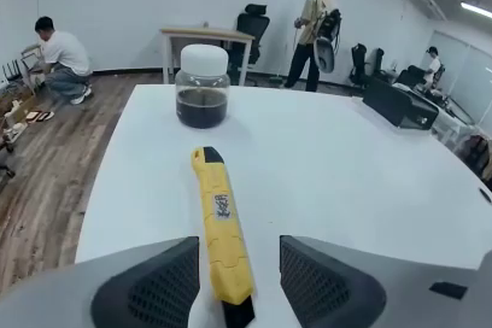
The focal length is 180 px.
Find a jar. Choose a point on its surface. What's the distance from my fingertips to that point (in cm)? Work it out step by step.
Where the fingertips would meet: at (251, 233), depth: about 11.0 cm
Jar: at (203, 83), depth: about 21.5 cm
Forward = object depth - fingertip depth = 21.5 - 11.0 = 10.5 cm
Right of the fingertips: about -5.2 cm
Down from the fingertips: about -13.5 cm
Distance = sqrt(forward^2 + right^2 + down^2) = sqrt(10.5^2 + (-5.2)^2 + (-13.5)^2) = 17.9 cm
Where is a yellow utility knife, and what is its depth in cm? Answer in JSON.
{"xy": [229, 263], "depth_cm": 11.2}
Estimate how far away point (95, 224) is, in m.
0.123
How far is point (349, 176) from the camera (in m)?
0.225
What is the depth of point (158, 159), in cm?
19.4
